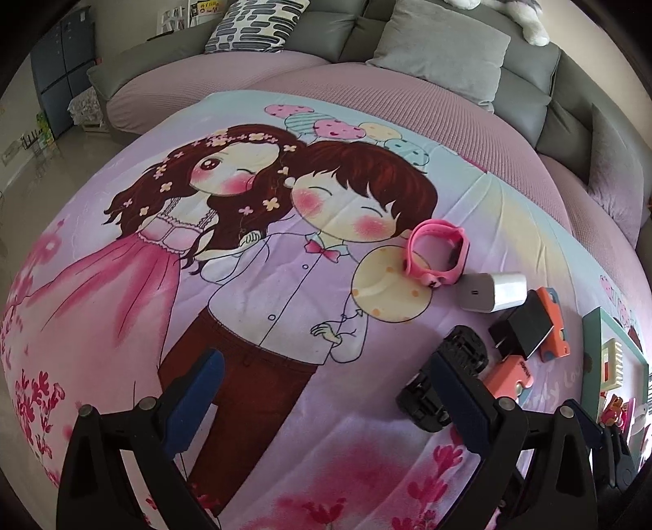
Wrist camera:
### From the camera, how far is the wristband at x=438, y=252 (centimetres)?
19 centimetres.

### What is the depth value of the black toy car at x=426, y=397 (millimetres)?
113 millimetres.

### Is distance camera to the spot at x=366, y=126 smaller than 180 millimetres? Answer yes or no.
No.

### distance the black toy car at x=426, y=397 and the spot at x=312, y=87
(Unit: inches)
20 inches.

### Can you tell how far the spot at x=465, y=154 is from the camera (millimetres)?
312 millimetres.

